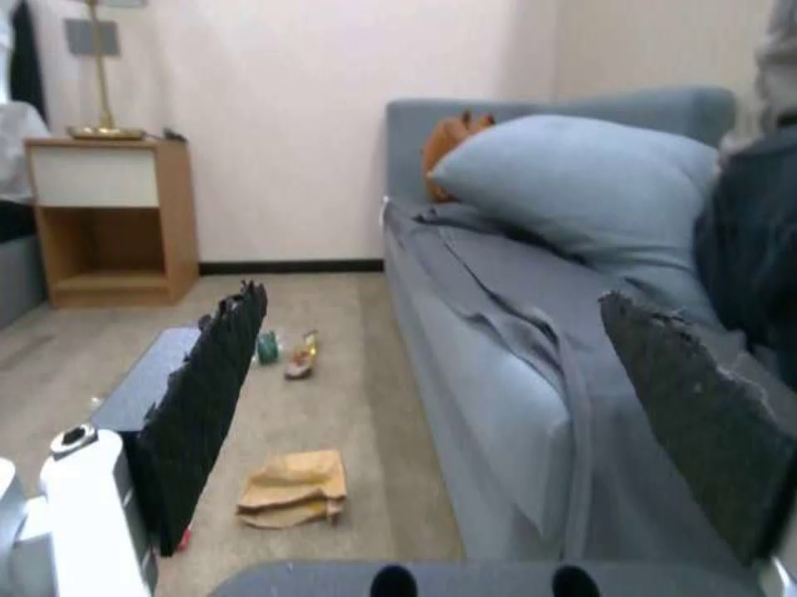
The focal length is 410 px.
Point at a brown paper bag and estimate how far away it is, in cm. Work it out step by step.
Location: (300, 487)
Endpoints: (240, 495), (344, 485)
Size in the image = sqrt((344 - 240)^2 + (495 - 485)^2) = 104 px
Actual size ≈ 17.5 cm
Distance from the camera = focal length * actual size / size in the image = 410 * 17.5 / 104 = 69.0 cm
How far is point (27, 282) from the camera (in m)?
1.359
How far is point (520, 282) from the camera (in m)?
0.635
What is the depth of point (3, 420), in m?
0.880
